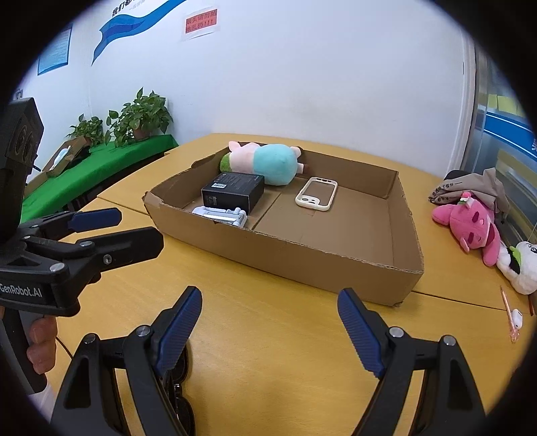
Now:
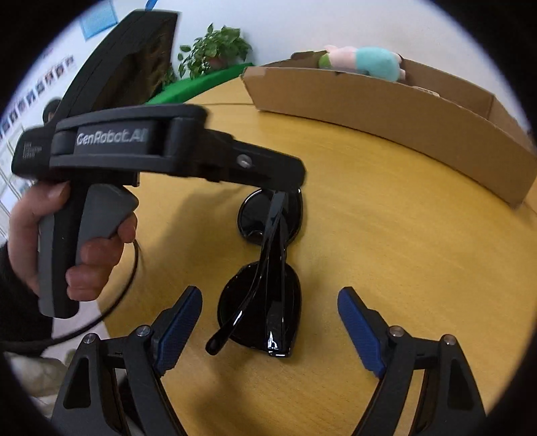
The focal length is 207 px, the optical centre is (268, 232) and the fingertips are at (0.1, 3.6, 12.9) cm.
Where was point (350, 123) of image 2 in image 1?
[236, 259]
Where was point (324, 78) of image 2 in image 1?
[206, 223]
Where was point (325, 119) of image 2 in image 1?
[215, 252]
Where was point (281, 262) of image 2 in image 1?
[174, 394]
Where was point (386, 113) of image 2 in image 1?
[260, 255]
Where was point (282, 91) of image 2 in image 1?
[175, 224]
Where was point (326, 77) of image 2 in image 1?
[208, 223]
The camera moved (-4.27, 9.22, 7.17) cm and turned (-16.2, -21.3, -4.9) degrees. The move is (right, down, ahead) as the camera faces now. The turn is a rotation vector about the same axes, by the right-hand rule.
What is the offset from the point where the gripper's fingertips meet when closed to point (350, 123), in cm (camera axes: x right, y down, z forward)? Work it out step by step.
In image 1: (236, 259)
Lens distortion: too large to triangulate
Estimated depth ~ 22.5 cm
Right of the camera ~ 10.5 cm
Down from the camera ~ -14.1 cm
From the fingertips = (right, down, depth) - fingertips = (10.5, -14.1, 22.5) - (0.1, 3.6, 12.9) = (10.4, -17.7, 9.6) cm
Would closing now pinch that exact spot? no
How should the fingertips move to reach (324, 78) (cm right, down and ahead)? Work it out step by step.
In image 1: (206, 223)
Lens distortion: too large to triangulate
Estimated depth ~ 18.8 cm
Right of the camera ~ 6.5 cm
Down from the camera ~ -18.1 cm
From the fingertips = (right, down, depth) - fingertips = (6.5, -18.1, 18.8) - (0.1, 3.6, 12.9) = (6.4, -21.7, 5.9) cm
Would closing now pinch that exact spot? no
